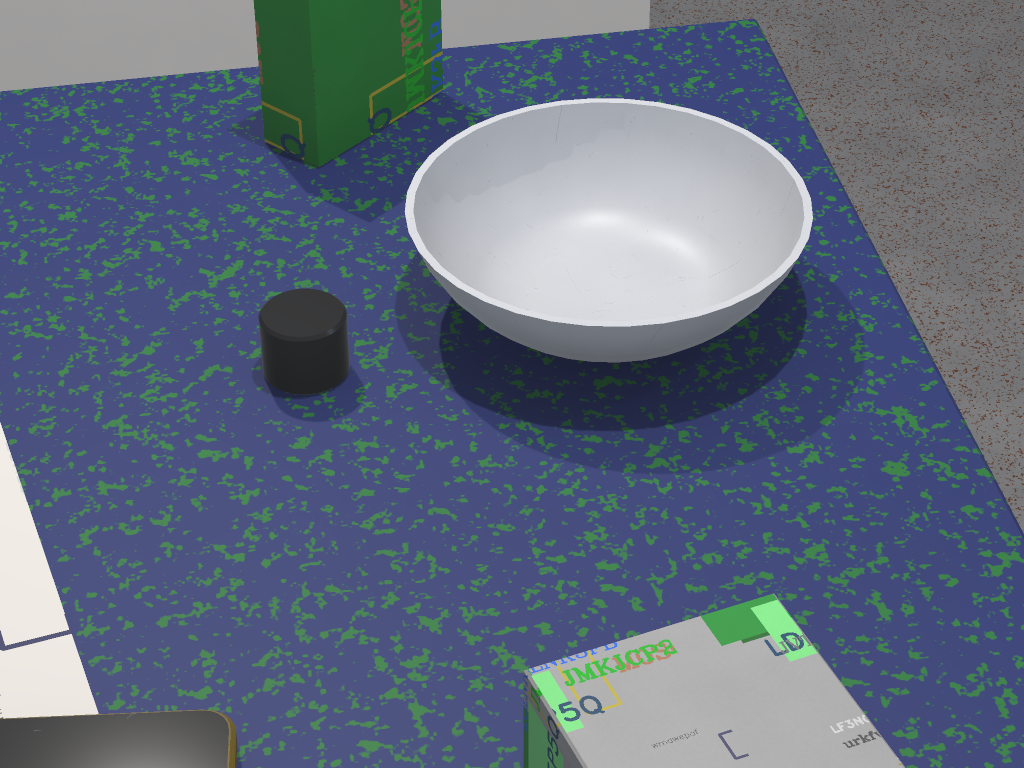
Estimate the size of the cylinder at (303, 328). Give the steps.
Physical size ≈ 3.7 cm
Opposite edges: (300, 289), (308, 394)
Size in the image = sqrt((308 - 300)^2 + (394 - 289)^2) = 105 px
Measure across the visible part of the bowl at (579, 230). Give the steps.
Physical size ≈ 13.9 cm
Opposite edges: (408, 230), (810, 230)
Size in the image = 810 - 408 = 402 px
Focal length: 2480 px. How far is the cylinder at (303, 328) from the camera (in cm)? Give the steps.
Depth = focal length * physical size / size in the image = 2480 * 3.7 / 105 = 87.4 cm
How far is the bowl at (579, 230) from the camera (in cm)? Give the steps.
Depth = focal length * physical size / size in the image = 2480 * 13.9 / 402 = 85.8 cm
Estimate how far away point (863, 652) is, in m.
0.76
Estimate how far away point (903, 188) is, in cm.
214.2
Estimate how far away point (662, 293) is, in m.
0.90
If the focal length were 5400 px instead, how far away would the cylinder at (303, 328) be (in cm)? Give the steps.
Depth = focal length * physical size / size in the image = 5400 * 3.7 / 105 = 190.3 cm
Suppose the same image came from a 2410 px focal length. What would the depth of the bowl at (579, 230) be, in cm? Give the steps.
Depth = focal length * physical size / size in the image = 2410 * 13.9 / 402 = 83.3 cm
